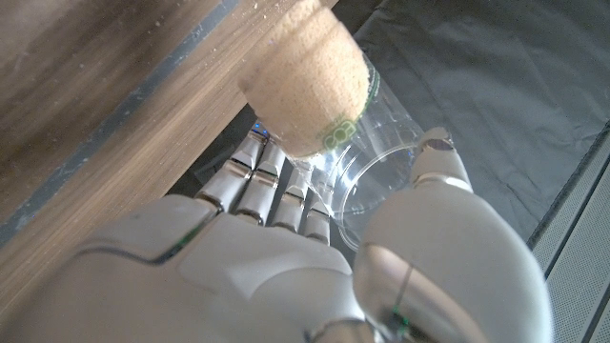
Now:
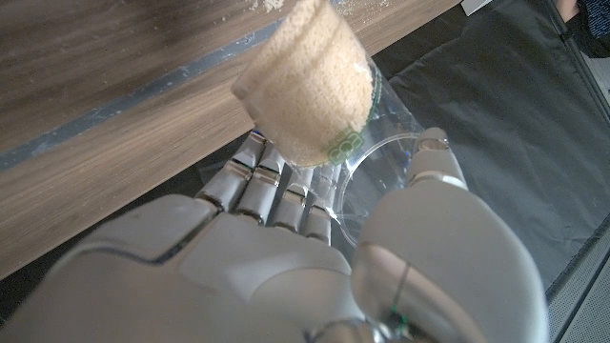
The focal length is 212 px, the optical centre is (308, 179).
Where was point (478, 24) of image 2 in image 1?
out of view
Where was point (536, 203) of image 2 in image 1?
[543, 111]
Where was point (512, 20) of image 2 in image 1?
out of view
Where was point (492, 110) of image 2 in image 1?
[489, 19]
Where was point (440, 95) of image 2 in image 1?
[429, 19]
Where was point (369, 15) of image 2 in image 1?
out of view
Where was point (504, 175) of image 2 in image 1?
[508, 91]
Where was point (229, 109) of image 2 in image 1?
[203, 108]
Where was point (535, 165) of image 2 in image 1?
[540, 70]
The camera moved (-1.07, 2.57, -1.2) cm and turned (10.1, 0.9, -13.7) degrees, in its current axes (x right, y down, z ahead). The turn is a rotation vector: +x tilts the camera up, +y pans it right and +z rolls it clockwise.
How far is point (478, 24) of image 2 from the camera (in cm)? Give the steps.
Match in image 1: out of view, so can't triangulate
Depth by eye ≈ 67.1 cm
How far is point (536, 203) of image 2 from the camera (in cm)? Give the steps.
Match in image 1: (543, 111)
Lens distortion: small
Corrected for the turn = (543, 111) rotated by (-10.1, -0.9, 13.7) degrees = (537, 205)
Parallax in y = 205 − 203 = 2 px, too small to triangulate
Depth by eye ≈ 66.3 cm
